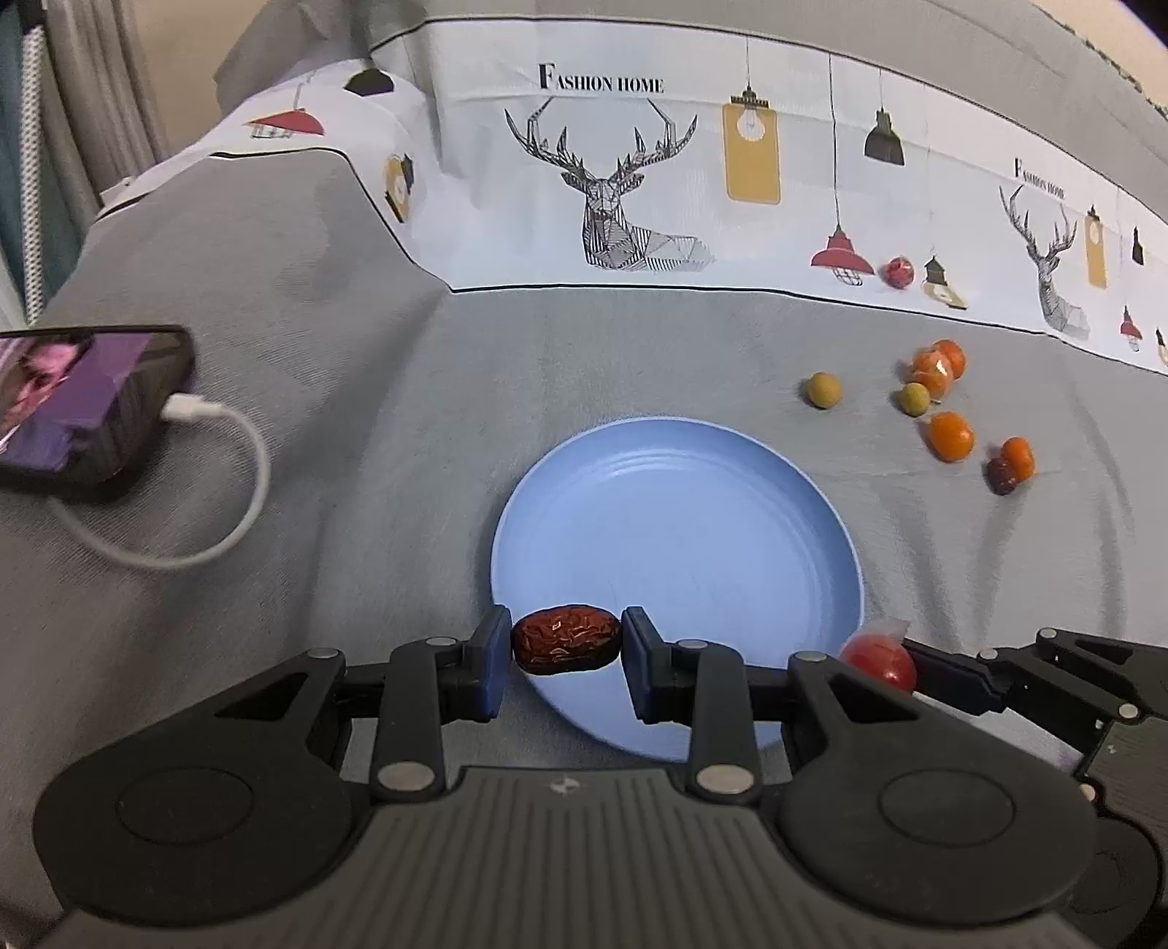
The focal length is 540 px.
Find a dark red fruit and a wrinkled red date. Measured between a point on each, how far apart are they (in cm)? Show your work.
Dark red fruit: pixel (874, 654), depth ≈ 16.2 cm
Wrinkled red date: pixel (574, 637), depth ≈ 13.6 cm
Gap in the image plane ≈ 10.7 cm
Depth gap = 16.2 - 13.6 = 2.6 cm
Distance = sqrt(gap in the image plane^2 + depth gap^2) = sqrt(10.7^2 + 2.6^2) = 11.0 cm
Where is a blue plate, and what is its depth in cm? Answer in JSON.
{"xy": [683, 518], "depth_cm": 30.7}
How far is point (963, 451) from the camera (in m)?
0.34
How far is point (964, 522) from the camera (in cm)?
31.2
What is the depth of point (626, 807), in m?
0.06
